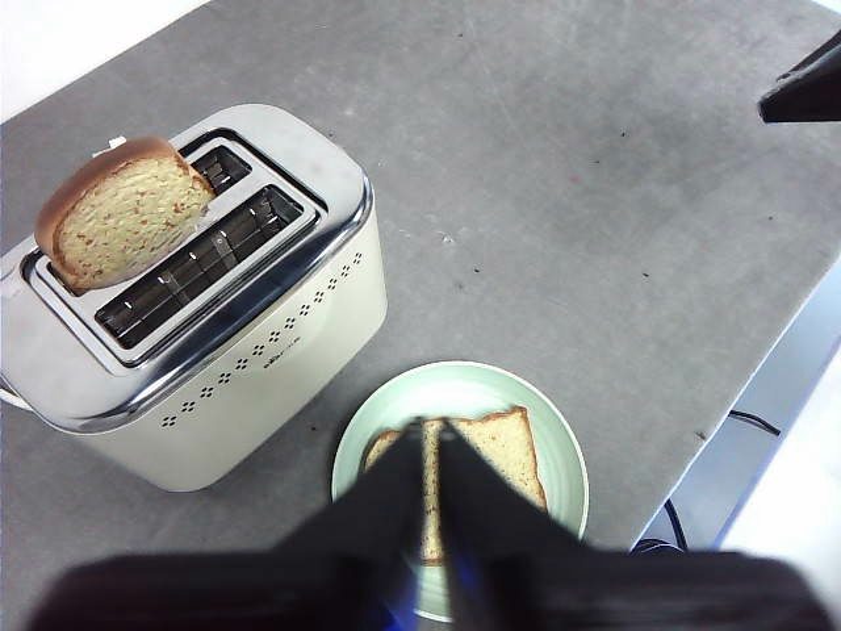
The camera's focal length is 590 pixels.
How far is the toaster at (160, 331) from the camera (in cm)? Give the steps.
Real size ≈ 23.8 cm
Edge pixels: (39, 415), (371, 187)
Size in the image = √((371 − 39)² + (415 − 187)²) = 403 px
Depth = focal length × real size ÷ size in the image = 590 × 23.8 ÷ 403 = 34.8 cm
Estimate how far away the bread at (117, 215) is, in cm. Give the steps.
Real size ≈ 10.1 cm
Edge pixels: (54, 269), (184, 160)
Size in the image = √((184 − 54)² + (269 − 160)²) = 170 px
Depth = focal length × real size ÷ size in the image = 590 × 10.1 ÷ 170 = 35.1 cm
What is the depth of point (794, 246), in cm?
59.6
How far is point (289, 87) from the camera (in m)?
0.708
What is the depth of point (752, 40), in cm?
74.1
